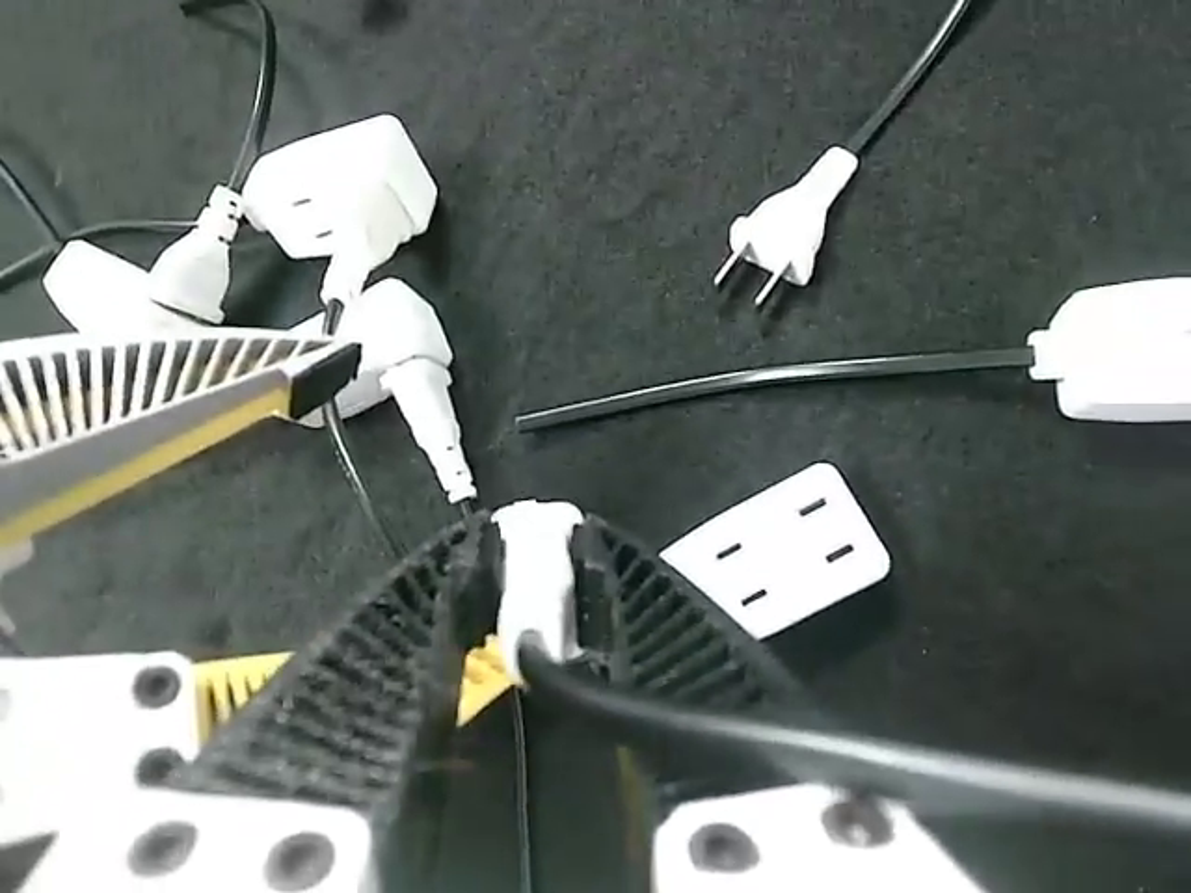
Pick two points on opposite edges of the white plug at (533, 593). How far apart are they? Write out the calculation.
Physical size: about 1.1 cm
Endpoints: (501, 595), (573, 592)
Size in the image = sqrt((573 - 501)^2 + (595 - 592)^2) = 72 px
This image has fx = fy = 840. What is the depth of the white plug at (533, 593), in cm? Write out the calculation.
Distance from the camera = focal length * physical size / size in the image = 840 * 1.1 / 72 = 12.8 cm
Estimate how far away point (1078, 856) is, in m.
0.183
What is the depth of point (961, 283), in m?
0.219
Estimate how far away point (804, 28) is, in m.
0.246
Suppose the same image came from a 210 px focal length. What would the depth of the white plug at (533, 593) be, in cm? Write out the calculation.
Distance from the camera = focal length * physical size / size in the image = 210 * 1.1 / 72 = 3.2 cm
